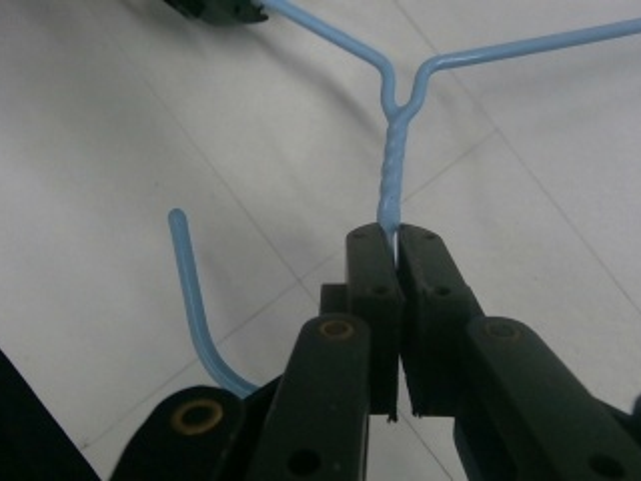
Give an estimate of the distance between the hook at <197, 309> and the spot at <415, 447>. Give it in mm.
97 millimetres

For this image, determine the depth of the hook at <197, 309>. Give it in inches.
6.6 inches

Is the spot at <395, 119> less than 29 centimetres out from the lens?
yes

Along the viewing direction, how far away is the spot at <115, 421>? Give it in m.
0.173 metres

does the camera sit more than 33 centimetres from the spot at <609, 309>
no

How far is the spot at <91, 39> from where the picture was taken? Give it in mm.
171 millimetres

